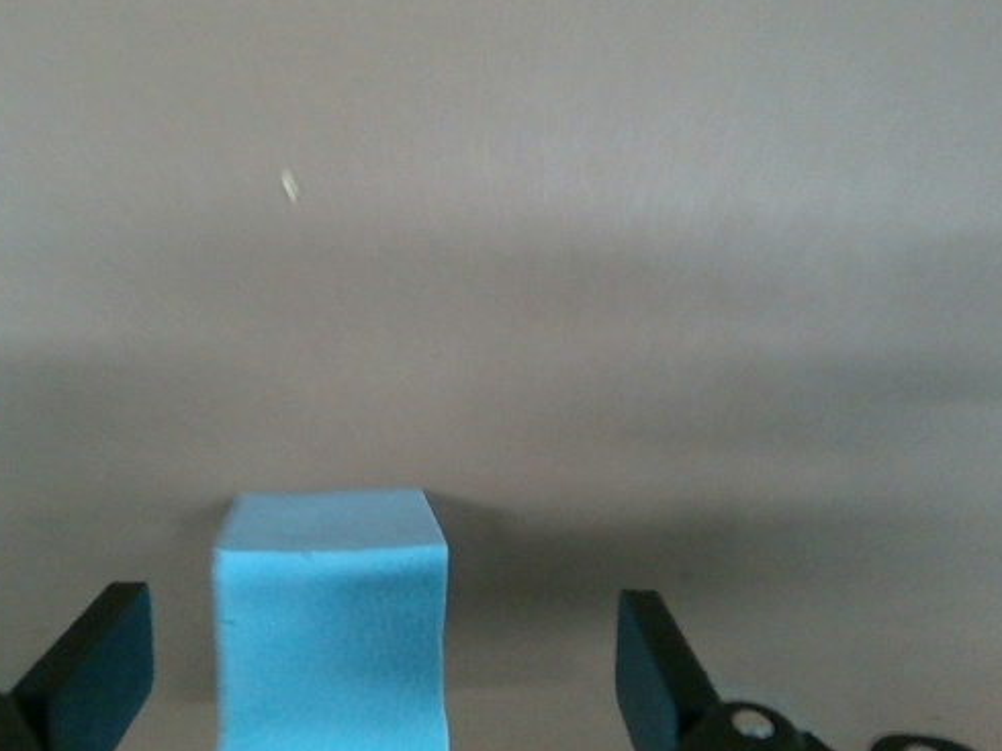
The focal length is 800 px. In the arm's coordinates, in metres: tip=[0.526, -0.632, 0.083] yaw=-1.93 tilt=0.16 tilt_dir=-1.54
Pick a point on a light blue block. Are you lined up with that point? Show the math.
Light blue block: at (328, 582)
Going straight down, the gripper lands at: (375, 589)
Offset right in the image ≈ -0.011 m
Offset up in the image ≈ 0.002 m
Image right, in the arm's axes = (cos(yaw), sin(yaw)) = (cos(-1.93), sin(-1.93)) = (-0.352, -0.936)
Image up, in the arm's axes = (-sin(yaw), cos(yaw)) = (0.936, -0.352)
Move = offset right × image right + offset up × image up = -0.011 × (-0.352, -0.936) + 0.002 × (0.936, -0.352) = (0.006, 0.010) m
Goal = tip + move = (0.526, -0.632) + (0.006, 0.010) = (0.532, -0.622) m
Length of the move = √(0.006² + 0.010²) = 0.012 m
Lined up (within 0.02 m)? 0.012 < 0.02, so yes
